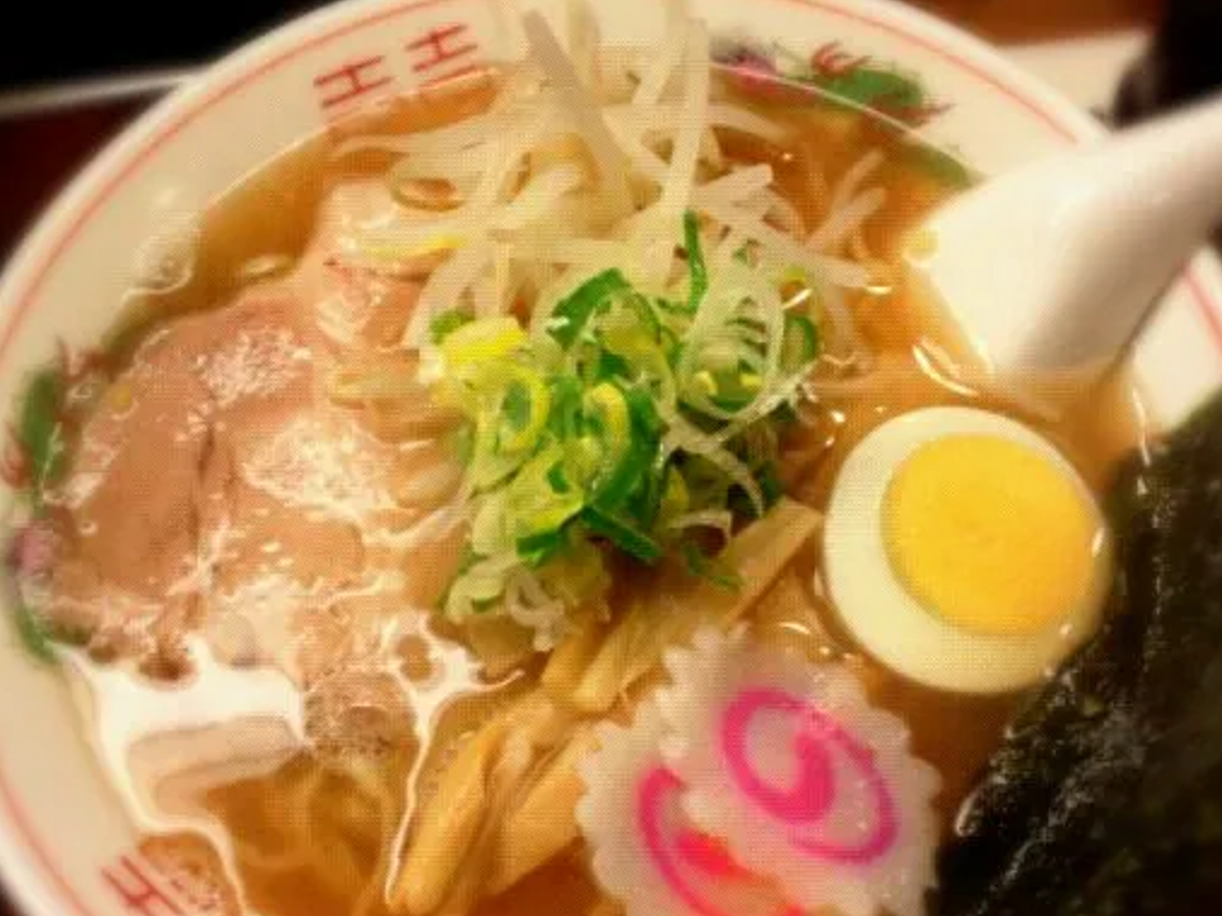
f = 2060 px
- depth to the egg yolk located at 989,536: 31.4 cm
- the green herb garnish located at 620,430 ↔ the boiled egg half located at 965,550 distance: 5.9 cm
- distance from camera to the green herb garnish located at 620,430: 29.1 cm
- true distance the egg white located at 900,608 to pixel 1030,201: 6.7 cm
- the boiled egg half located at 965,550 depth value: 31.2 cm
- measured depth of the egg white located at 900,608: 31.1 cm
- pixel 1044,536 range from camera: 31.6 cm
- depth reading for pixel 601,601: 30.4 cm
